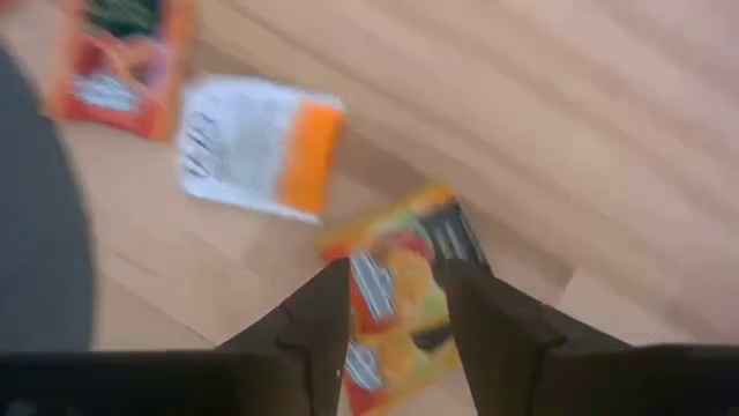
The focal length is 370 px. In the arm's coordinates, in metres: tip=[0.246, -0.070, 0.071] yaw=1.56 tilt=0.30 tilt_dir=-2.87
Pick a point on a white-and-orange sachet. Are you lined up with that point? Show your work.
White-and-orange sachet: pixel (260, 146)
Spot straight below the gripper: (400, 236)
Error right in the picture ≈ -0.072 m
Error up in the picture ≈ 0.046 m
Picture right, in the arm's axes = (cos(yaw), sin(yaw)) = (cos(1.56), sin(1.56)) = (0.011, 1.000)
Picture up, in the arm's axes = (-sin(yaw), cos(yaw)) = (-1.000, 0.011)
Move = error right × picture right + error up × picture up = -0.072 × (0.011, 1.000) + 0.046 × (-1.000, 0.011) = (-0.047, -0.071) m
Goal = tip + move = (0.246, -0.070) + (-0.047, -0.071) = (0.199, -0.141) m
Length of the move = √((-0.047)² + (-0.071)²) = 0.085 m
Lined up (within 0.02 m)? 0.085 ≥ 0.02, so no
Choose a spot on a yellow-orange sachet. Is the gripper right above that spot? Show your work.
Yellow-orange sachet: pixel (403, 288)
Spot straight below the gripper: (400, 236)
Error right in the picture ≈ 0.002 m
Error up in the picture ≈ -0.025 m
Picture right, in the arm's axes = (cos(yaw), sin(yaw)) = (cos(1.56), sin(1.56)) = (0.011, 1.000)
Picture up, in the arm's axes = (-sin(yaw), cos(yaw)) = (-1.000, 0.011)
Move = error right × picture right + error up × picture up = 0.002 × (0.011, 1.000) + (-0.025) × (-1.000, 0.011) = (0.025, 0.002) m
Goal = tip + move = (0.246, -0.070) + (0.025, 0.002) = (0.271, -0.068) m
Length of the move = √(0.025² + 0.002²) = 0.025 m
Lined up (within 0.02 m)? 0.025 ≥ 0.02, so no
